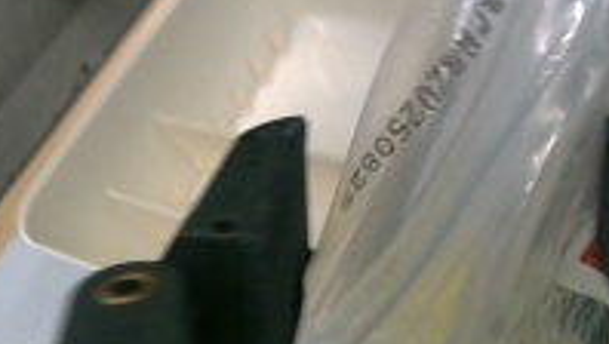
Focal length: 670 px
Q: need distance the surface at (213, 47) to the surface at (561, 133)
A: Going straight from the surface at (213, 47) to the surface at (561, 133) covers 0.338 m.
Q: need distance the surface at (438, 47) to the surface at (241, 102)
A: Going straight from the surface at (438, 47) to the surface at (241, 102) covers 0.343 m.
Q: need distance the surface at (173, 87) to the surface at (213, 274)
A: Going straight from the surface at (173, 87) to the surface at (213, 274) covers 0.329 m.
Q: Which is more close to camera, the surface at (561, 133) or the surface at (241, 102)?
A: When the surface at (561, 133) and the surface at (241, 102) are compared by distance to the camera, the closer is the surface at (561, 133).
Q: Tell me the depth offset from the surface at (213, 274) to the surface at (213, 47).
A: Seen from the camera, the surface at (213, 47) lies further off than the surface at (213, 274) by about 0.336 m.
